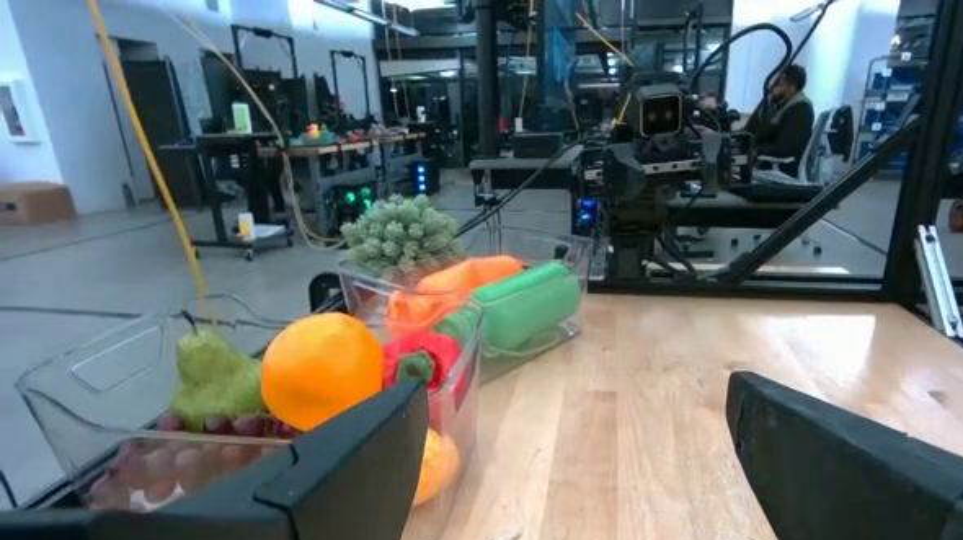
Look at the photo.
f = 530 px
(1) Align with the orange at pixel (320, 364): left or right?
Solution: Left.
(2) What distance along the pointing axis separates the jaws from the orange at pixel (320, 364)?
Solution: 7.0 in.
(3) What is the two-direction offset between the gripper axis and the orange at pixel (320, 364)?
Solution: 5.1 in to the left, then 3.3 in down.
